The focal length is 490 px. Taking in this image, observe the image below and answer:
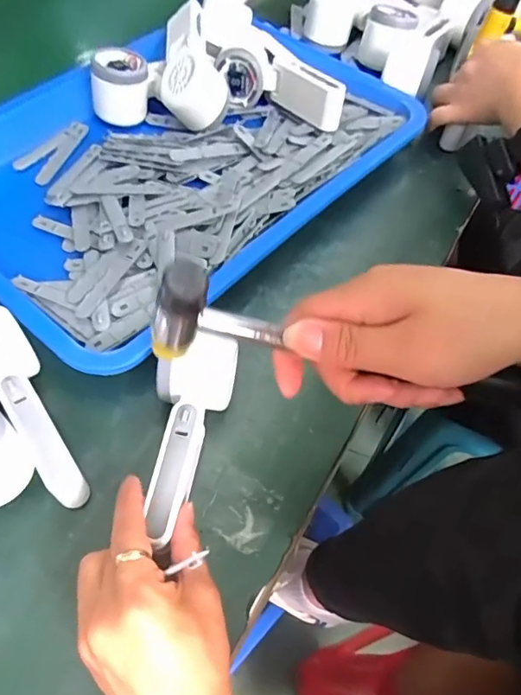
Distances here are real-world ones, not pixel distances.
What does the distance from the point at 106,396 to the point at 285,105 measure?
0.41m

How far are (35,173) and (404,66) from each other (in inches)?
17.84

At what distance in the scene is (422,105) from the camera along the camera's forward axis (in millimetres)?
589

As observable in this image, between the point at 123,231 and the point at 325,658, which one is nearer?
the point at 123,231

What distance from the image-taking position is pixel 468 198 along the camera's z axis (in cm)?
57.3

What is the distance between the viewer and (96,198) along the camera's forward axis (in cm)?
50.0

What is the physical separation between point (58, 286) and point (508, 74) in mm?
459

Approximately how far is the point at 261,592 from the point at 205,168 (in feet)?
1.40

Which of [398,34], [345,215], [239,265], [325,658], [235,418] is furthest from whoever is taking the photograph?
[325,658]

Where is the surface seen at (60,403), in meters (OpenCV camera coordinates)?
(-0.161, 0.048, 0.377)

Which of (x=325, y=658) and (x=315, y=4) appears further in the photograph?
(x=325, y=658)

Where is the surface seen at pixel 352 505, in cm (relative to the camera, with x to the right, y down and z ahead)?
(20.9, 37.5, 109.6)

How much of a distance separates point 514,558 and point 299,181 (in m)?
0.41

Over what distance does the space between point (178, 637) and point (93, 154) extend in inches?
19.43

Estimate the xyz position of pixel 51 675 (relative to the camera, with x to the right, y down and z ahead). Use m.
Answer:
(-0.133, 0.208, 0.268)

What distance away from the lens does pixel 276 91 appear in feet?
2.01

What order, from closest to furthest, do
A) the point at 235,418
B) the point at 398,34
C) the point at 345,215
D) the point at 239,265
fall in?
the point at 235,418 → the point at 239,265 → the point at 345,215 → the point at 398,34

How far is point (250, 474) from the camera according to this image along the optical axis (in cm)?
35.9

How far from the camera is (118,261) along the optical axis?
454 millimetres

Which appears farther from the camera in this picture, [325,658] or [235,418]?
[325,658]

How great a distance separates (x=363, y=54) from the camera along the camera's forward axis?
2.230ft

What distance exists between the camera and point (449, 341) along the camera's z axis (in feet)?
0.77

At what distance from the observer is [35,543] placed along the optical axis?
0.32 metres
